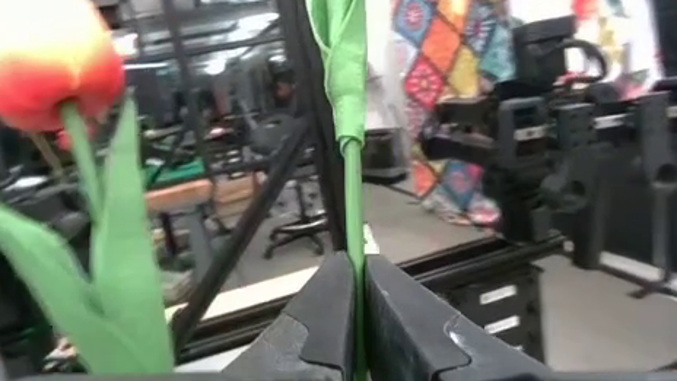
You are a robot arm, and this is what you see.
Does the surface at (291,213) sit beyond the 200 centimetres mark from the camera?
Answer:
yes
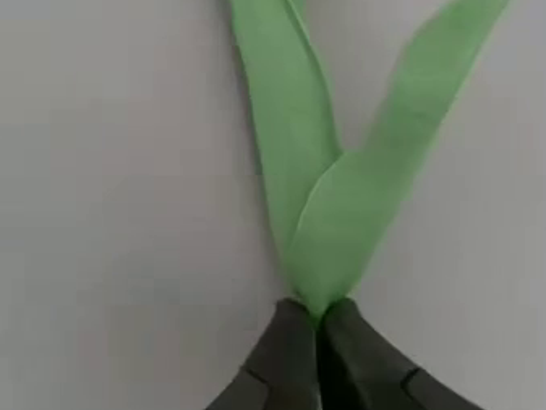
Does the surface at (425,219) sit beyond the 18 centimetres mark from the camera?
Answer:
no
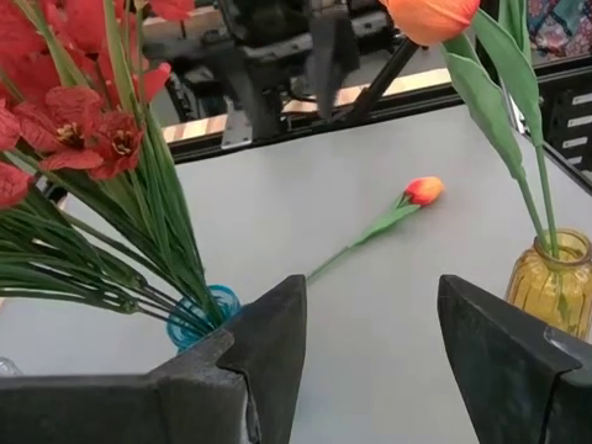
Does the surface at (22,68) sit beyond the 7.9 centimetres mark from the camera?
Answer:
yes
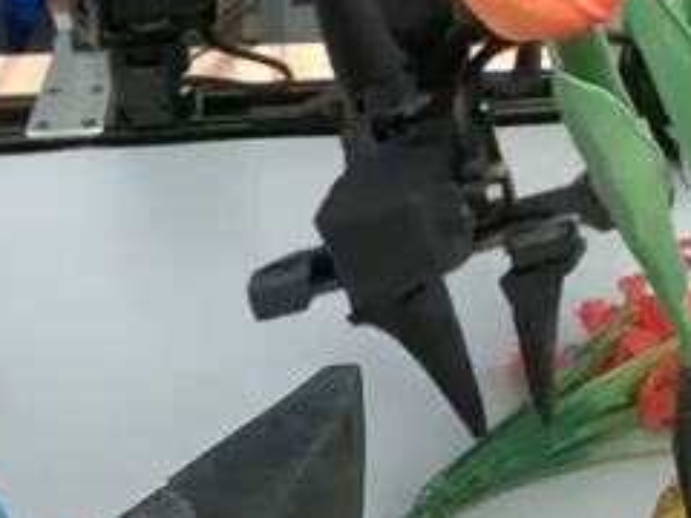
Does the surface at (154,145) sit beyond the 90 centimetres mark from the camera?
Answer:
no
